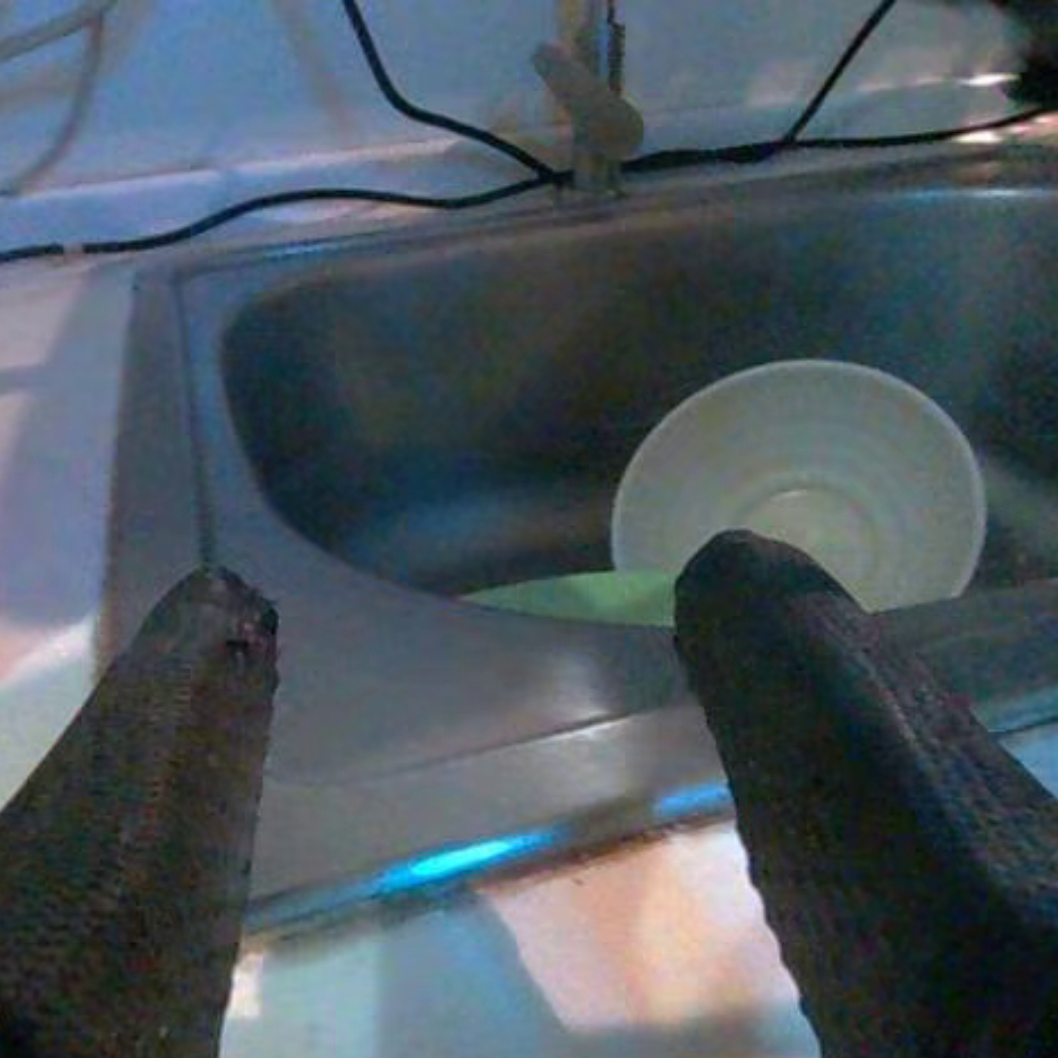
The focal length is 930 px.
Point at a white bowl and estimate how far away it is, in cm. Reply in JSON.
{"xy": [798, 481], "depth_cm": 47.0}
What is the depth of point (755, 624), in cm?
9.1
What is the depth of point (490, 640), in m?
0.175
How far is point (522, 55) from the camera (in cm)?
52.8
